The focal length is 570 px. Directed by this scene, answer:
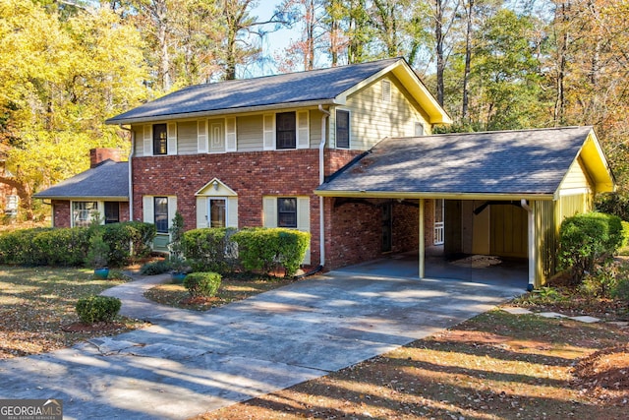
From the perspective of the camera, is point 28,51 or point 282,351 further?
point 28,51

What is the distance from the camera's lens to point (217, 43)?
37375 mm

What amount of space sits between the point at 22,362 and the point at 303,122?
10.3 meters

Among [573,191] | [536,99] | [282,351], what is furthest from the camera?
[536,99]

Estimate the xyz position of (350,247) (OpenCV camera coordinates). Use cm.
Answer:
(108, 113, 1708)

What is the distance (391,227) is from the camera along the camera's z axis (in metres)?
19.2

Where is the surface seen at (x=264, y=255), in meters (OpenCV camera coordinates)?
(-1.33, 1.21, 15.09)

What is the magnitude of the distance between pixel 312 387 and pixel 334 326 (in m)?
3.29

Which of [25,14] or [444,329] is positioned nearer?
[444,329]

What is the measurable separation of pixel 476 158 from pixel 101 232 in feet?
37.6

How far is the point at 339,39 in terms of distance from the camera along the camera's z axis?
1335 inches

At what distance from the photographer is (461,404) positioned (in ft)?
21.5

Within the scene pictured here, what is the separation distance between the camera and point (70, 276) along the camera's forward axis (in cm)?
1647

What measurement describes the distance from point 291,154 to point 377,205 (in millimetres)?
3426

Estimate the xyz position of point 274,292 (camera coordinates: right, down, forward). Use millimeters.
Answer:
(-974, 2019, 13820)

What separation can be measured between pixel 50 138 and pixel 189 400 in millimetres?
24179

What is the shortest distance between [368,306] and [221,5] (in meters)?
31.2

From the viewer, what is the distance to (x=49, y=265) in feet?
62.3

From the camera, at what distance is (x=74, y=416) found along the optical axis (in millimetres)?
6395

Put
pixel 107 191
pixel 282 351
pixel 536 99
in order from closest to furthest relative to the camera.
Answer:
pixel 282 351 → pixel 107 191 → pixel 536 99

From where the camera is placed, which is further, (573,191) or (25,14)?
(25,14)

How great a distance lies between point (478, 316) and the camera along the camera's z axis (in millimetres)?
11047

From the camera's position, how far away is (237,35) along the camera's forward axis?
128 feet
